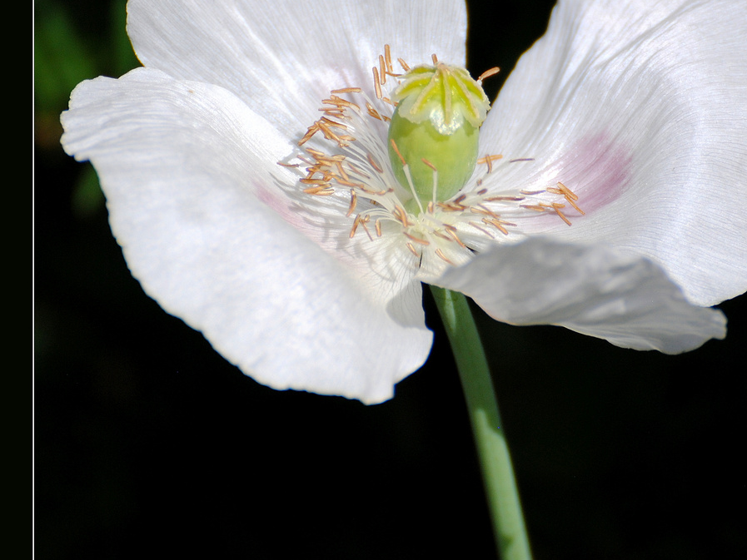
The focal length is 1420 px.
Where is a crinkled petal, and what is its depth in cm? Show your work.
Position in the image: (240, 239)
Endpoints: (83, 82), (391, 392)
Size in the image = √((391 − 83)² + (392 − 82)²) = 437 px
Real size ≈ 5.5 cm
Depth = focal length × real size / size in the image = 1420 × 5.5 / 437 = 17.9 cm
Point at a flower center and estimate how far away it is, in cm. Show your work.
Position in the image: (416, 166)
Endpoints: (311, 126), (570, 223)
Size in the image = √((570 − 311)² + (223 − 126)²) = 277 px
Real size ≈ 4.1 cm
Depth = focal length × real size / size in the image = 1420 × 4.1 / 277 = 21.0 cm
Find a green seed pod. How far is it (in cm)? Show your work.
Position in the image: (436, 129)
Endpoints: (425, 204), (444, 64)
Size in the image = √((444 − 425)² + (204 − 64)²) = 141 px
Real size ≈ 2.1 cm
Depth = focal length × real size / size in the image = 1420 × 2.1 / 141 = 21.1 cm
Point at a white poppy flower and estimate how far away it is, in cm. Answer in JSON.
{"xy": [306, 135], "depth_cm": 21.2}
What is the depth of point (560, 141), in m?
0.220
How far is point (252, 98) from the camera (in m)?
0.215
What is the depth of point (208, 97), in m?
0.203
